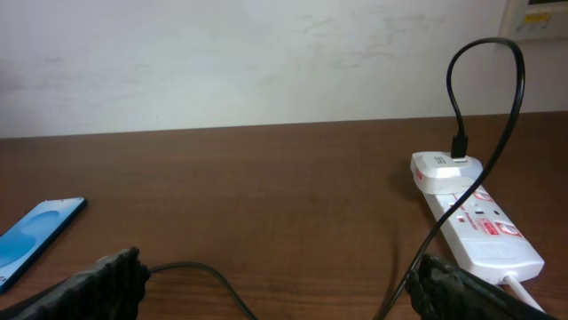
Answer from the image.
the phone at column 24, row 241 left-right relation to gripper	left
the phone at column 24, row 241 forward offset from the gripper tips along the gripper's pointing direction (mm)	209
